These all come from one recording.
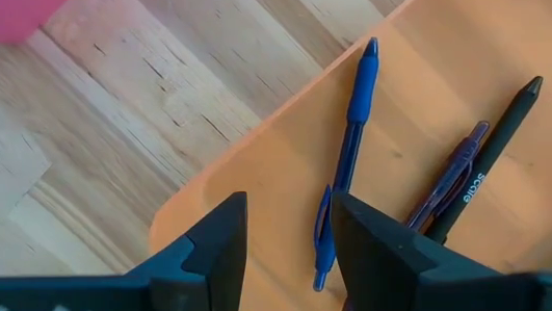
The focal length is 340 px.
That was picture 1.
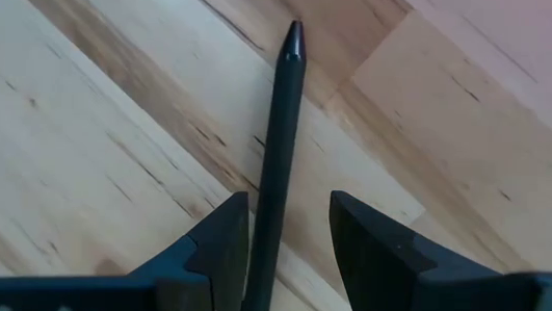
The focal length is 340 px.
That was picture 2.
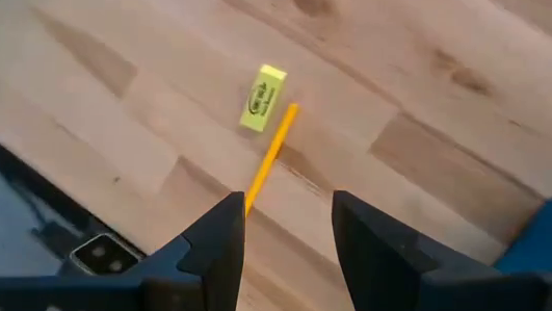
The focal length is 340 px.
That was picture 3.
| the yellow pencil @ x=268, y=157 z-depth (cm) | 26.3 |
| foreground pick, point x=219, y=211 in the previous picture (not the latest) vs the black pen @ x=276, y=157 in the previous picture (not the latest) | point x=219, y=211 in the previous picture (not the latest) |
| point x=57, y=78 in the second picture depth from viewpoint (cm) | 12.9 |
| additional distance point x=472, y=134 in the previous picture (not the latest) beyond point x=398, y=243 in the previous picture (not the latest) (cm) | 4.0 |
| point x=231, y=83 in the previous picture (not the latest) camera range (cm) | 12.0 |
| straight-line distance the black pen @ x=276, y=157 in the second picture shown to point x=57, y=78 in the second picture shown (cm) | 9.3 |
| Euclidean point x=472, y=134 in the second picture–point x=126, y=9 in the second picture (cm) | 12.9 |
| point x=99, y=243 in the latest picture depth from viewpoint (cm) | 26.5 |
